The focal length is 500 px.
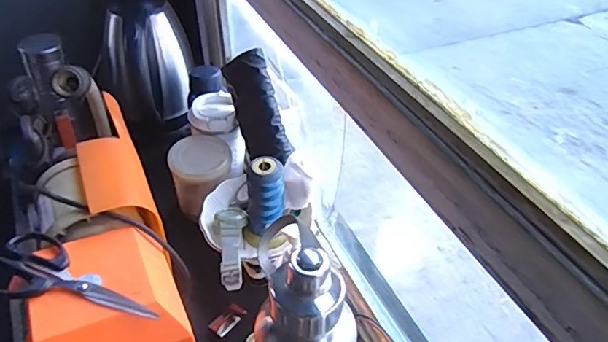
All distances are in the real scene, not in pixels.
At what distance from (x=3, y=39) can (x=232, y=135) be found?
2.228 ft

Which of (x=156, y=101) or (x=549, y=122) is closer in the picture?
(x=156, y=101)

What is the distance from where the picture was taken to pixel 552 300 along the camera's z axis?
0.274 metres

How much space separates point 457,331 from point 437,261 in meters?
0.284

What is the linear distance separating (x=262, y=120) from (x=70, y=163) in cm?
23.7

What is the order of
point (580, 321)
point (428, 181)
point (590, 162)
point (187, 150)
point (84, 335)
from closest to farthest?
point (580, 321)
point (428, 181)
point (84, 335)
point (187, 150)
point (590, 162)

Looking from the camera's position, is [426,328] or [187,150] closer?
[187,150]

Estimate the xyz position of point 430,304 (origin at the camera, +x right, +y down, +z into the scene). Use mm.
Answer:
(417, 440, 1635)

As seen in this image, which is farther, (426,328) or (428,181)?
(426,328)

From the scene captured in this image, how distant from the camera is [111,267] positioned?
463mm

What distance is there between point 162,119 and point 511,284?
63.2 centimetres

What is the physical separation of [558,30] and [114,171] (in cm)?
255.4

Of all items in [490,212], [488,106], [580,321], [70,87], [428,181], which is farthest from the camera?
[488,106]

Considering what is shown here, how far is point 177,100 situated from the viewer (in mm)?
810

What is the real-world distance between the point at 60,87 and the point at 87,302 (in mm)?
277

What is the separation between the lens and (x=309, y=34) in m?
0.467

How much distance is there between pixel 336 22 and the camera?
439mm

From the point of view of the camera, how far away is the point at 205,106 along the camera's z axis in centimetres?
71.8

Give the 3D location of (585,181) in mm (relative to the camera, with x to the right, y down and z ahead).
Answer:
(1066, 39, 1891)

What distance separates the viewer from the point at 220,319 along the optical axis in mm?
595

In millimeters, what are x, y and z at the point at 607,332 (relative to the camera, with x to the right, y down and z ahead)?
(148, 79, 243)

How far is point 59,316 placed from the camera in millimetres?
426

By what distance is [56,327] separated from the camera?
420 millimetres
